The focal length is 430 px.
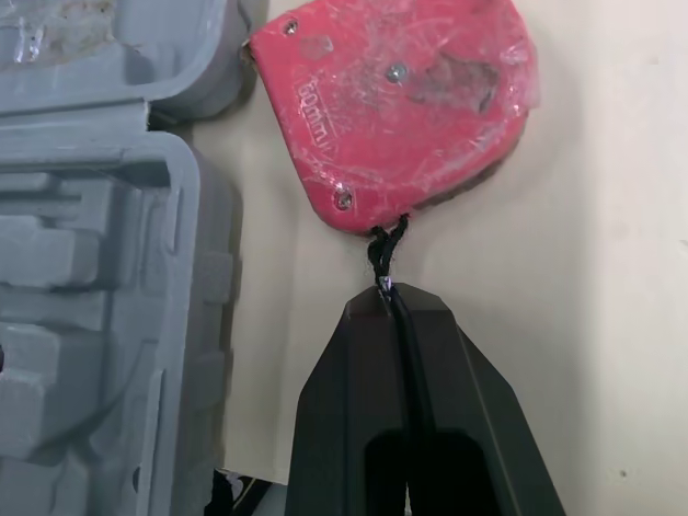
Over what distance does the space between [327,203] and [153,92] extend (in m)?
0.052

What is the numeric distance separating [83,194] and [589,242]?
5.05 inches

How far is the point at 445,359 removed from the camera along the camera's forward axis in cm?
6.6

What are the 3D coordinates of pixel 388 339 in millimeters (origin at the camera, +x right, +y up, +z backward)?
(7, -13, -70)

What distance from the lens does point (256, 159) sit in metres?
0.119

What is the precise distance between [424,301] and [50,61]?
0.430ft

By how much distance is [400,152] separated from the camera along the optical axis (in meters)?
0.093

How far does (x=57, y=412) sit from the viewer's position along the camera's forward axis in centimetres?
9.9

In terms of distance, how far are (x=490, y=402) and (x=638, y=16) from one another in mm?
97

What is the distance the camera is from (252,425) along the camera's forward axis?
113 mm

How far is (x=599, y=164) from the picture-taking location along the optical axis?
0.328 ft

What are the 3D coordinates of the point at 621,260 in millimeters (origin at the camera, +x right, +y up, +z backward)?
(63, 0, -96)

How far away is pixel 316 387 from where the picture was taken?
0.065 meters

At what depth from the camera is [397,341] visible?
0.071m

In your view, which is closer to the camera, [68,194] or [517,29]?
[517,29]

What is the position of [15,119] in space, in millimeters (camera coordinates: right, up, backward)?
(-90, 38, -118)

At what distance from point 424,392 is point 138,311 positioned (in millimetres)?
86

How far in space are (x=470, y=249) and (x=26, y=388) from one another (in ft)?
0.355

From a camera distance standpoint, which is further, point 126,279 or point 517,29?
point 126,279

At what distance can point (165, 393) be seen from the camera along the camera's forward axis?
0.297 feet
